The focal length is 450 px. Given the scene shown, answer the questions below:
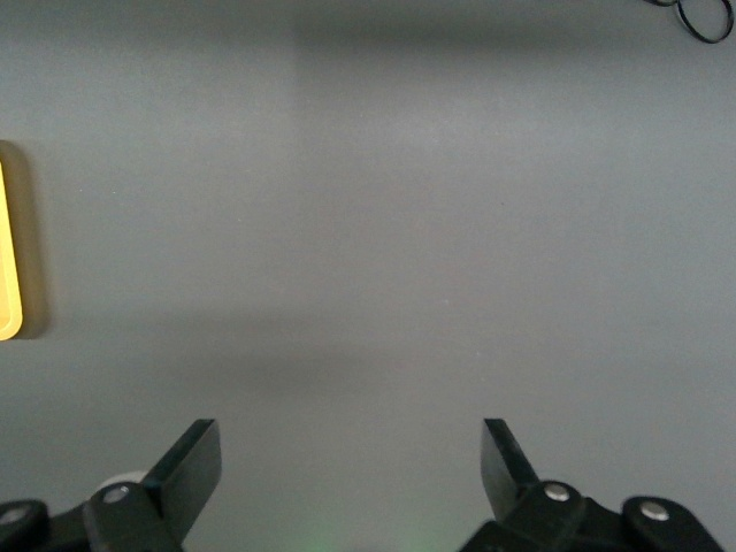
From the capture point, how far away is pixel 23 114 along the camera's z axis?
0.553 m

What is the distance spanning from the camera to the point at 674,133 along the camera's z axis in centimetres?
54.8

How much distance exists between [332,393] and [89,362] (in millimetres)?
345

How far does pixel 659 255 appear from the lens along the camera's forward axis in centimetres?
57.9

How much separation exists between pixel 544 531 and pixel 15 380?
0.766 meters

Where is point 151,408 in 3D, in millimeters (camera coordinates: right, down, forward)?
(-314, 187, 631)

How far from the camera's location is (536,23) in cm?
52.5

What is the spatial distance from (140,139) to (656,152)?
64.8 cm

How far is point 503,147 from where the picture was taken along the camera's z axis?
1.819 feet

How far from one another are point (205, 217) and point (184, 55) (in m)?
0.197

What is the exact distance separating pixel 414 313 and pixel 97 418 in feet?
1.576

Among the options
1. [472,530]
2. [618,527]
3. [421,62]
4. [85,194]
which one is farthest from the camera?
[472,530]

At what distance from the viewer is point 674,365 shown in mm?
609

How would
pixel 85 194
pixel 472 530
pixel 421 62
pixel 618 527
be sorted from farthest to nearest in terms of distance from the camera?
1. pixel 472 530
2. pixel 85 194
3. pixel 421 62
4. pixel 618 527

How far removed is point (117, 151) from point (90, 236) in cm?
11.9

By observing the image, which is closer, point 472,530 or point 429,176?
point 429,176

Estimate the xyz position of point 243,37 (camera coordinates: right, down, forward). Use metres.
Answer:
(-0.154, -0.290, 0.532)

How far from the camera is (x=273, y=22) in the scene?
528 millimetres

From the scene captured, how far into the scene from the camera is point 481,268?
585mm

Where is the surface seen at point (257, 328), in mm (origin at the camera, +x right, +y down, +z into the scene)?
(-155, 69, 605)

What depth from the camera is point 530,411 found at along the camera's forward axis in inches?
24.60

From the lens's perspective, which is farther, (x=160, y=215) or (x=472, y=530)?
(x=472, y=530)

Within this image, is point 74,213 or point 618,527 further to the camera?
point 74,213
